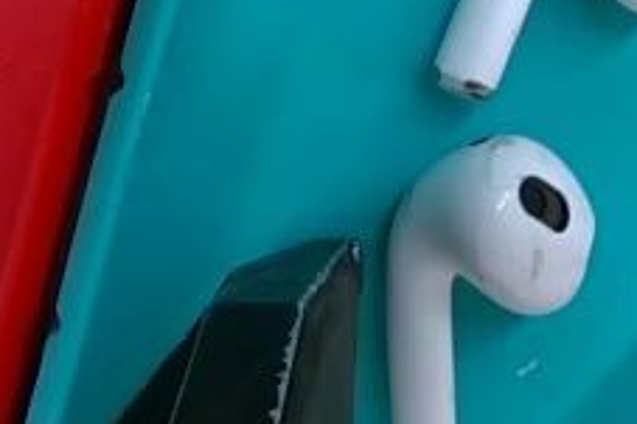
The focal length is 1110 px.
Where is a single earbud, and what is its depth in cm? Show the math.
Position in the image: (475, 254)
Edges: (388, 360), (562, 162)
Apparent span = √((562 − 388)² + (360 − 162)²) = 264 px
Real span ≈ 2.4 cm
Distance = focal length × real span ÷ apparent span = 1110 × 2.4 ÷ 264 = 10.1 cm
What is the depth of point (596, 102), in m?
0.109
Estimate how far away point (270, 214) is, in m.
0.101
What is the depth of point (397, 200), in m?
0.105
